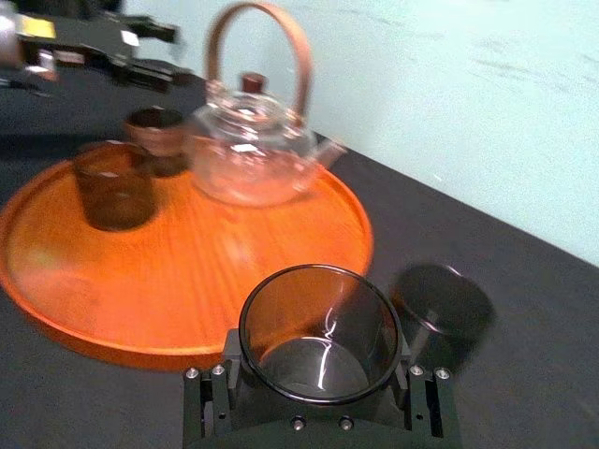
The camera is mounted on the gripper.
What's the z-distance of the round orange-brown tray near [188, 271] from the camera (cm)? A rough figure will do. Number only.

30

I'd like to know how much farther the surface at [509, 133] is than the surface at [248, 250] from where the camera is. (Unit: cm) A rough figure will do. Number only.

8

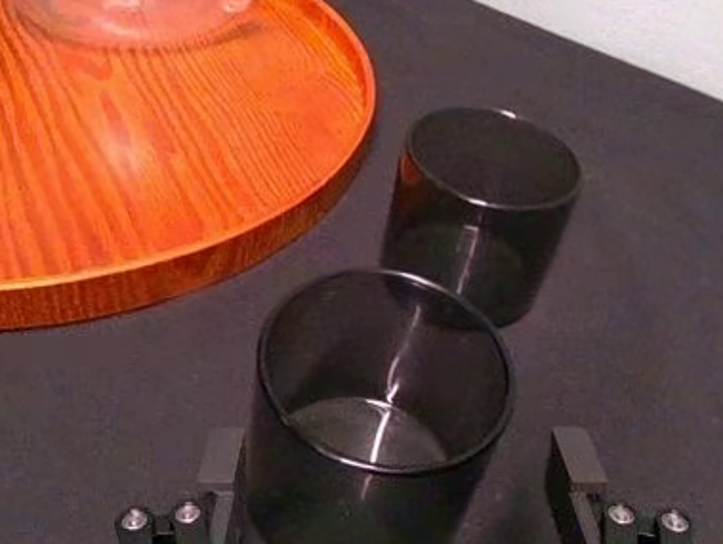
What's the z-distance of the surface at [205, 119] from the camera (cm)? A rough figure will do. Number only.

35

